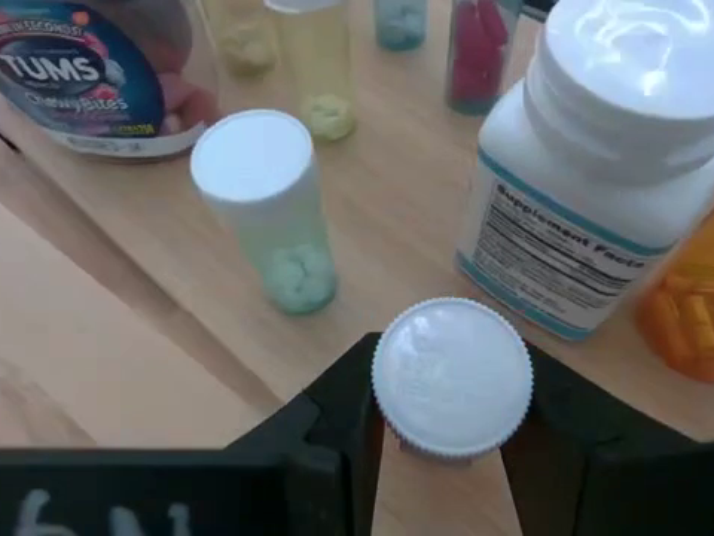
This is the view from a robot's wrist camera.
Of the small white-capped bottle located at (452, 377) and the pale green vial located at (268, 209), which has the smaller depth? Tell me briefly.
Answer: Going with the small white-capped bottle.
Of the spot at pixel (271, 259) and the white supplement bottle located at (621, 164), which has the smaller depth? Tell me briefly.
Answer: Going with the white supplement bottle located at (621, 164).
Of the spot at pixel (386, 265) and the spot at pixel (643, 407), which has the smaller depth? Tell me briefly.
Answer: Going with the spot at pixel (643, 407).
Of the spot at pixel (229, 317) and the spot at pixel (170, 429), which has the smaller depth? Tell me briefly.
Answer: Going with the spot at pixel (229, 317).
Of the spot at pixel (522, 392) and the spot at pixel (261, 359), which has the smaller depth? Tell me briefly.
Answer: Going with the spot at pixel (522, 392).
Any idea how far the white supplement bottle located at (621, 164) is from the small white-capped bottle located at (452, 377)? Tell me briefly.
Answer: 0.050 m or so.
